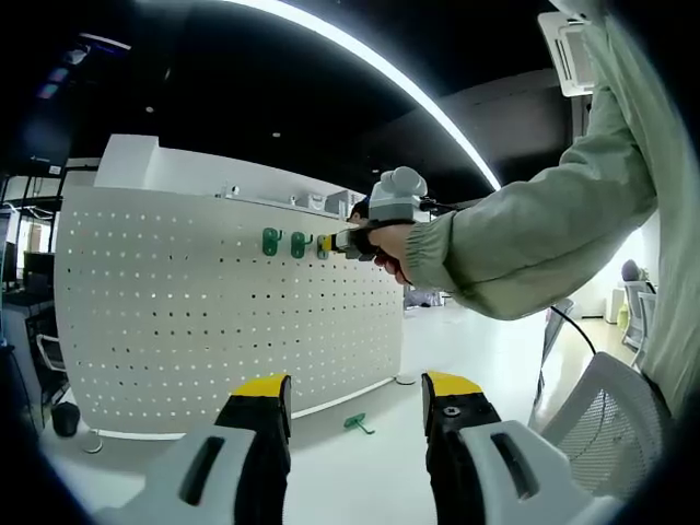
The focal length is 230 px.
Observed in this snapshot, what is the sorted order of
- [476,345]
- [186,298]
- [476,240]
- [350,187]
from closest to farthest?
1. [476,240]
2. [186,298]
3. [476,345]
4. [350,187]

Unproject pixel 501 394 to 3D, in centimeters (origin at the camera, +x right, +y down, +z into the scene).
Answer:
(32.7, 28.1, 38.1)

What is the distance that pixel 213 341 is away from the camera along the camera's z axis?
27.6 cm

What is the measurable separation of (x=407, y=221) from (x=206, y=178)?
9.579 ft

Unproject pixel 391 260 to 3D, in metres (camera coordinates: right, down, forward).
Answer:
(0.049, -0.009, 0.309)

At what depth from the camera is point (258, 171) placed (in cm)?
273.0

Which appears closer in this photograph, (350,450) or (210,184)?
(350,450)

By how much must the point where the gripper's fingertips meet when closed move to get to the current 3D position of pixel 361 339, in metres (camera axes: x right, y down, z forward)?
(0.018, 0.100, 0.347)

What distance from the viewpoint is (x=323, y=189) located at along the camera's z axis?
3.427 m

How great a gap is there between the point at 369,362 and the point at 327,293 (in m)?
0.197

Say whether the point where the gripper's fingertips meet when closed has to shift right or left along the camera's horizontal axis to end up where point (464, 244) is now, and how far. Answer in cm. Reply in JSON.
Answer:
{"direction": "right", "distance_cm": 10.2}

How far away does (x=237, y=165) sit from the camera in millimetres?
2535

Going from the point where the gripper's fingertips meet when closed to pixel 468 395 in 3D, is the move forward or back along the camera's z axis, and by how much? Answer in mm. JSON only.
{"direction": "back", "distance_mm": 46}

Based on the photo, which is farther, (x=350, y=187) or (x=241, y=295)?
(x=350, y=187)

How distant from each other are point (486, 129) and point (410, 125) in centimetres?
105.7

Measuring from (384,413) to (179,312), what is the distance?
390mm

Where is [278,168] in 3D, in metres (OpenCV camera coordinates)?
(-1.076, -1.403, 2.961)

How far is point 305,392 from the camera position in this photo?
37.4 centimetres

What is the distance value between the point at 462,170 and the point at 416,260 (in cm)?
403.1

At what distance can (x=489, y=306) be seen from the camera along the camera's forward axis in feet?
0.646

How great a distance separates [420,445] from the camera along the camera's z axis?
0.268 metres

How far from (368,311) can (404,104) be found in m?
2.550

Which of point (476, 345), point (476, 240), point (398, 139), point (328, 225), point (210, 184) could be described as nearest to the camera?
point (476, 240)

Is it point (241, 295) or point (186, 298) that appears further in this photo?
point (241, 295)

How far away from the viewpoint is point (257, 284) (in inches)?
12.92

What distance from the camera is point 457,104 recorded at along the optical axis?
1.967 meters

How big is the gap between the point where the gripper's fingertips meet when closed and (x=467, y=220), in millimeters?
160
